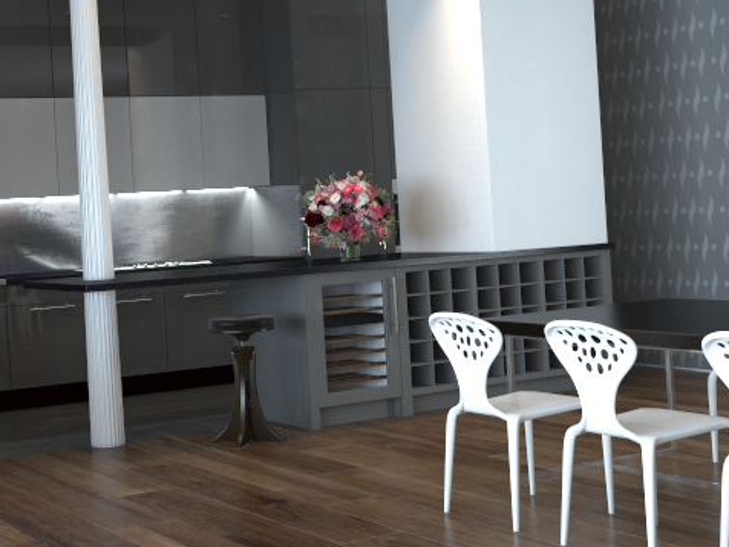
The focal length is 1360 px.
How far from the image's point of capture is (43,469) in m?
6.95

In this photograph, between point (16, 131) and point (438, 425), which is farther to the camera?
point (16, 131)

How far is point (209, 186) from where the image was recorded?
10.4m

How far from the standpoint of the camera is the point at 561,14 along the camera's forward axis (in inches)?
347

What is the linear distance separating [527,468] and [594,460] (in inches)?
13.9

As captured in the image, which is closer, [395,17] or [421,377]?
[421,377]

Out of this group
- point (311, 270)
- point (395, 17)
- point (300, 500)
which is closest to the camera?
point (300, 500)

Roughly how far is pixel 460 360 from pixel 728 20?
184 inches

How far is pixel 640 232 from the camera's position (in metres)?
10.0

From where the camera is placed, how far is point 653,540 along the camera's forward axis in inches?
185

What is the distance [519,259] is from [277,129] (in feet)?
8.90

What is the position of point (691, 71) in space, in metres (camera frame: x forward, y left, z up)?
(9.51, -2.22, 1.39)

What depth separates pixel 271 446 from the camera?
24.2 ft

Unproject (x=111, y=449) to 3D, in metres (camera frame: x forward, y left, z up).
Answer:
(7.47, 1.40, -0.98)

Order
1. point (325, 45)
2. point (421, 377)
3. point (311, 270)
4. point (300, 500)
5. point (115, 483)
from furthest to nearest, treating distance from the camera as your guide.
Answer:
point (325, 45) → point (421, 377) → point (311, 270) → point (115, 483) → point (300, 500)

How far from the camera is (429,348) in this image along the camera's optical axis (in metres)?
8.35

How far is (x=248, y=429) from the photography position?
7.52 metres

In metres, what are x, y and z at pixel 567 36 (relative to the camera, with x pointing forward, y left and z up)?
(8.85, -1.29, 1.53)

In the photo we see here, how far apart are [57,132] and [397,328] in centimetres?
319

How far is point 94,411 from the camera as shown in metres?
7.56

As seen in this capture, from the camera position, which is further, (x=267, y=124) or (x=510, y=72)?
(x=267, y=124)

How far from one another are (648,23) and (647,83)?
42cm

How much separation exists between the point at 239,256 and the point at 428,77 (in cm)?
275
